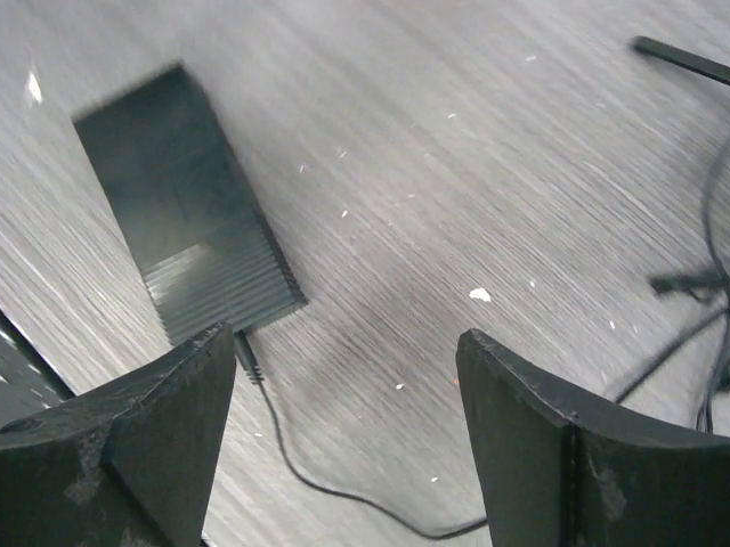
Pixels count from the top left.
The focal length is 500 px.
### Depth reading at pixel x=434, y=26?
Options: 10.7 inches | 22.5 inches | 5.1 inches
10.7 inches

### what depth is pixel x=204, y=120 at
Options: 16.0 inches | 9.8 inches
9.8 inches

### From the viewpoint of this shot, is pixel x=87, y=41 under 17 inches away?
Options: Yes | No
Yes

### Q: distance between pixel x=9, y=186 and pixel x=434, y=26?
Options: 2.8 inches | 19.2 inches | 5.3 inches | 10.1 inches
10.1 inches

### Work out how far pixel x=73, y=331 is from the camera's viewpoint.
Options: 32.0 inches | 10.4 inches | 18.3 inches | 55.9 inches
10.4 inches

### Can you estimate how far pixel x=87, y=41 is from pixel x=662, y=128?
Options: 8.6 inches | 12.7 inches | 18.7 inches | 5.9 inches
12.7 inches

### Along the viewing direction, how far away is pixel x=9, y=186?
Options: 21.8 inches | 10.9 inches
10.9 inches

